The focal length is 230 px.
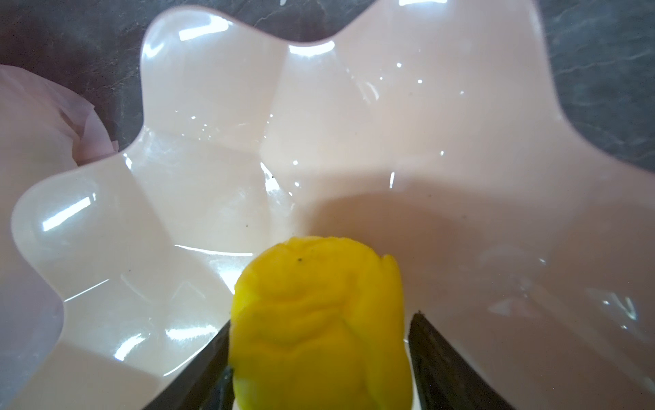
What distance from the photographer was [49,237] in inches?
3.88

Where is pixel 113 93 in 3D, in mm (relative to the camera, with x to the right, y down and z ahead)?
(-166, -79, 183)

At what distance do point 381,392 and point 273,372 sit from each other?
0.030m

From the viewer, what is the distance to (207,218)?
121 millimetres

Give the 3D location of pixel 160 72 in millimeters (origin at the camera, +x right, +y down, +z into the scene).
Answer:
(-62, -45, 88)

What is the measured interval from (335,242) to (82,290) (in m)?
0.123

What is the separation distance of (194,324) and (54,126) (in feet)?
0.512

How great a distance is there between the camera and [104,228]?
10.7 centimetres

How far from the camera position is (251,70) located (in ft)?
0.294

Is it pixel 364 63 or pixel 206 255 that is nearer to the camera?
pixel 364 63

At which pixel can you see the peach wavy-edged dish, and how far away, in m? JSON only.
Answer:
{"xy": [354, 141], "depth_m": 0.096}

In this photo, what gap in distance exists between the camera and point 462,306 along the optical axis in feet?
0.330

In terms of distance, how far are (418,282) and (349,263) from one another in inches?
1.92

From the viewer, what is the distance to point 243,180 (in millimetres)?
117

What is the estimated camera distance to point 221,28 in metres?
0.082

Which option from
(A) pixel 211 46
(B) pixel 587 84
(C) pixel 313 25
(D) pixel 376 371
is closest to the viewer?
(D) pixel 376 371

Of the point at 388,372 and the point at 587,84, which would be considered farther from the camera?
the point at 587,84

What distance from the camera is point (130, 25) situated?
18.2 centimetres

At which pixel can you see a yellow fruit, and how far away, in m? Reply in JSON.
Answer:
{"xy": [311, 284], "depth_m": 0.075}
